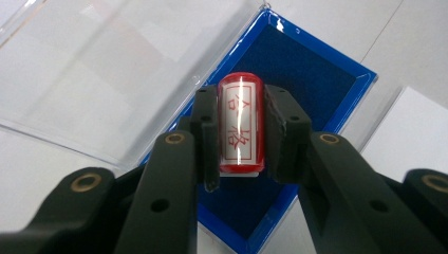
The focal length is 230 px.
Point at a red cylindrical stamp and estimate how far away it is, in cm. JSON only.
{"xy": [240, 87], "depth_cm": 10.4}
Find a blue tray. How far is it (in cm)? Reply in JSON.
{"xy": [277, 52], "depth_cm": 14.6}
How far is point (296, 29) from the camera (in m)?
0.147
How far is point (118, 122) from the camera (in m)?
0.158
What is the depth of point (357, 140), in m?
0.146
